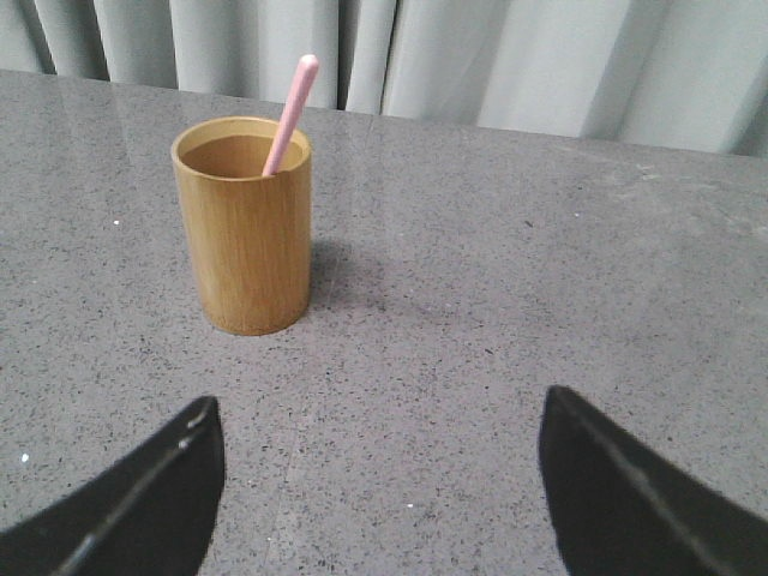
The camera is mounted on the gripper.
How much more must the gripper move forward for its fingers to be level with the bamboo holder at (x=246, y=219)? 23.6 centimeters
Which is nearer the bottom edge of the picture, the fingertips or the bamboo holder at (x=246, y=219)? The fingertips
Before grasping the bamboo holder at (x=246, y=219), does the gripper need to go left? Yes
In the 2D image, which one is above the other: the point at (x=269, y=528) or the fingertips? The fingertips
